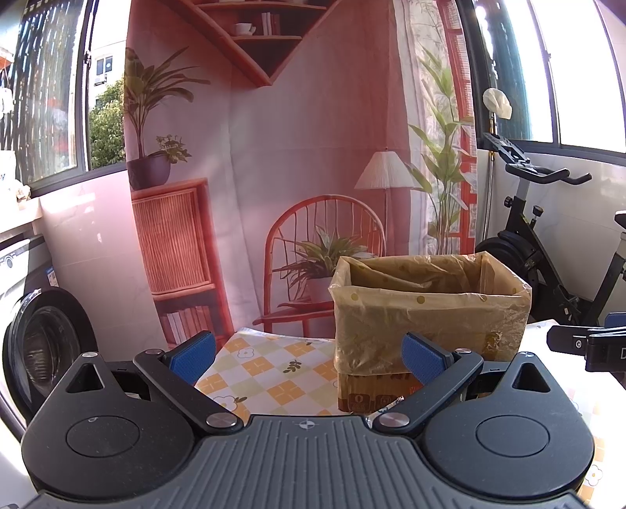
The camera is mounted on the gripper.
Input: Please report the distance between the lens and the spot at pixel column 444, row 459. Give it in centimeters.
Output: 4.5 cm.
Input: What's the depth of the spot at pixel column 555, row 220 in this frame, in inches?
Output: 42.9 in.
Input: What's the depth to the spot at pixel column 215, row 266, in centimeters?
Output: 76.2 cm.
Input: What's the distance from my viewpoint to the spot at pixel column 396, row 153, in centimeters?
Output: 86.6 cm.
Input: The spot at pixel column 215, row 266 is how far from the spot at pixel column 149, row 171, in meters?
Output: 0.310 m.
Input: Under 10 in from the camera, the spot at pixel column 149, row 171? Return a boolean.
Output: False
